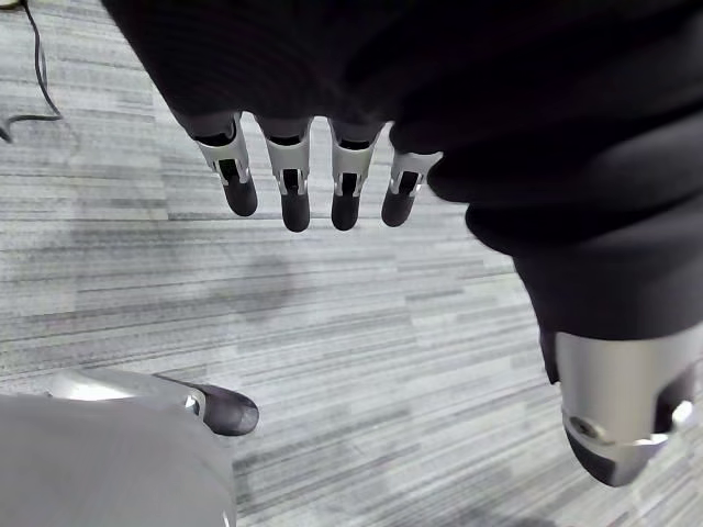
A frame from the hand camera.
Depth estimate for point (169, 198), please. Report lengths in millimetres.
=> around 555 millimetres
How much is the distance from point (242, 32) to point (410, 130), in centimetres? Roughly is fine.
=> around 3 centimetres
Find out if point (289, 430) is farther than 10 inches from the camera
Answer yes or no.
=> yes
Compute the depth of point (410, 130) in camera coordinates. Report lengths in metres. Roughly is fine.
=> around 0.06 metres
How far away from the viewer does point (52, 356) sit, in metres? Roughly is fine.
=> around 0.45 metres
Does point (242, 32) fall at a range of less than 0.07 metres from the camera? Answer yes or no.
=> yes
